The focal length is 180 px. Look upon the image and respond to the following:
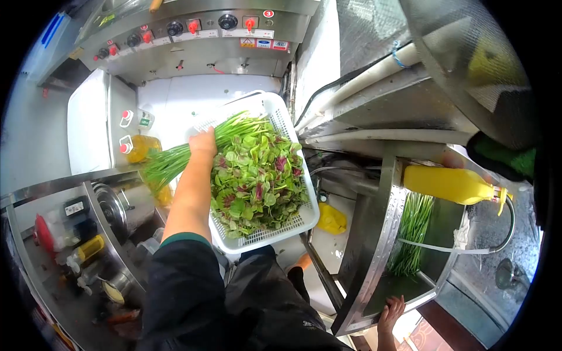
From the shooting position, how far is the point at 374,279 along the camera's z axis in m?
0.36

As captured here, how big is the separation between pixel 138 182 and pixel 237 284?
809mm

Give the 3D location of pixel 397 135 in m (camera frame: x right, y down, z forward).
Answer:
(0.214, -0.083, 0.249)

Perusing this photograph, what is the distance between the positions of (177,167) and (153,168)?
3.61 inches

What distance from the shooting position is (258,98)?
0.70 metres

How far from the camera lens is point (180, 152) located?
0.52 metres

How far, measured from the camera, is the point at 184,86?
3.056ft

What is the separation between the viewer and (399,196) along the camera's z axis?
13.16 inches

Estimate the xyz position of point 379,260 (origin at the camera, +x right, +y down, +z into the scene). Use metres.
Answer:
(0.252, 0.182, 0.346)

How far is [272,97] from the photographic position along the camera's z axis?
26.25 inches

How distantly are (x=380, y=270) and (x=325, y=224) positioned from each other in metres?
0.51

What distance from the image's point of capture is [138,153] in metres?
0.80

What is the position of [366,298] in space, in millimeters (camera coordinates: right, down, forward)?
(262, 322, 380)

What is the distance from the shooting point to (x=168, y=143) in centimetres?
101.1

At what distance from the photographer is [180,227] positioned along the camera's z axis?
0.25 metres
